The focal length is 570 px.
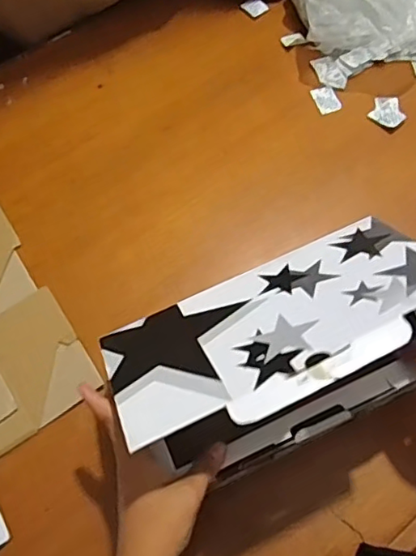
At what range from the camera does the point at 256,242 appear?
0.65m

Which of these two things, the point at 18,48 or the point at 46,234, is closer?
the point at 46,234

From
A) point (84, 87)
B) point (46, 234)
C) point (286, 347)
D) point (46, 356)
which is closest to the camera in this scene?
point (286, 347)

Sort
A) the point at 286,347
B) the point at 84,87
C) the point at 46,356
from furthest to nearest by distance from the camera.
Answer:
the point at 84,87, the point at 46,356, the point at 286,347

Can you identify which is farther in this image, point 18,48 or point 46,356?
point 18,48

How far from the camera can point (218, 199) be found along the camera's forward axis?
26.22 inches

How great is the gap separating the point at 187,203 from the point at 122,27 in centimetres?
31.2

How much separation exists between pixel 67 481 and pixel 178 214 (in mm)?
304

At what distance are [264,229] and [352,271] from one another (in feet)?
0.65

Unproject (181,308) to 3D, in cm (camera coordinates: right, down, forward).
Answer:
(-2.3, 2.6, 50.3)

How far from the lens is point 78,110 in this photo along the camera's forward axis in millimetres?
714

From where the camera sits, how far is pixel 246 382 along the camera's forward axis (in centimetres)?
39.8

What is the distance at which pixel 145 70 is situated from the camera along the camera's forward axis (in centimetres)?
73.3

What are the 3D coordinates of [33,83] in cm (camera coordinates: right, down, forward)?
(-23.7, -26.4, 75.0)

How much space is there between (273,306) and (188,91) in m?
0.37

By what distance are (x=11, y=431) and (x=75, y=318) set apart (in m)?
0.12

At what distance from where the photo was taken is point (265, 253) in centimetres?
64.5

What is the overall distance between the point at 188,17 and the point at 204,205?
0.31 m

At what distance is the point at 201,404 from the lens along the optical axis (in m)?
0.39

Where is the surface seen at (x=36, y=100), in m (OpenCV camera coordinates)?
(-0.226, -0.234, 0.732)

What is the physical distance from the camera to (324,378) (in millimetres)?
385

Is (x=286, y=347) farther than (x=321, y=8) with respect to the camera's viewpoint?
No

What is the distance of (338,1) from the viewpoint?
0.66 m
